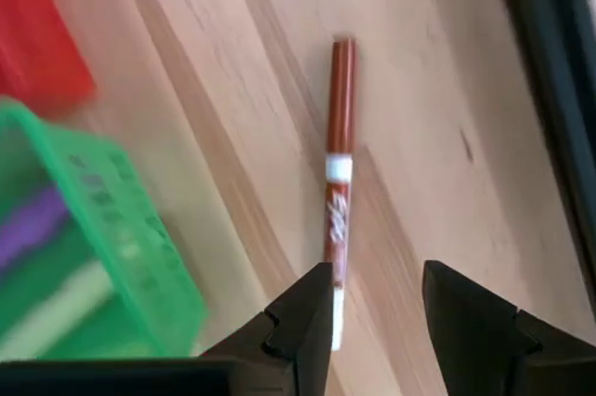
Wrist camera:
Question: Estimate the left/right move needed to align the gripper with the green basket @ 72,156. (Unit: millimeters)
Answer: Left: 99mm

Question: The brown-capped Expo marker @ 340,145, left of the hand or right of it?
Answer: Left

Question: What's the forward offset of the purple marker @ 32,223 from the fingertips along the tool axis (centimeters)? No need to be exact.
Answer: About 5cm

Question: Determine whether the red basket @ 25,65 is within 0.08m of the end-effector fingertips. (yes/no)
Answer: No

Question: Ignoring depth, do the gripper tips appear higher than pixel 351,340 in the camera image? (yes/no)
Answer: Yes

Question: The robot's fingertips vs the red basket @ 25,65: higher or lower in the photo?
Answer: Lower

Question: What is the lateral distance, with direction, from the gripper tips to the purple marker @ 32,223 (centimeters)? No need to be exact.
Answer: Left: 14cm

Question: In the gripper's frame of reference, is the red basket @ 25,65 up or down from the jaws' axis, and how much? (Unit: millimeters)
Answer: Up: 57mm

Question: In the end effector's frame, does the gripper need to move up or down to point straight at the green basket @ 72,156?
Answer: Up

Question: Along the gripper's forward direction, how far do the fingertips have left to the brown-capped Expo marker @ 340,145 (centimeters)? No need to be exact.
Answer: About 6cm

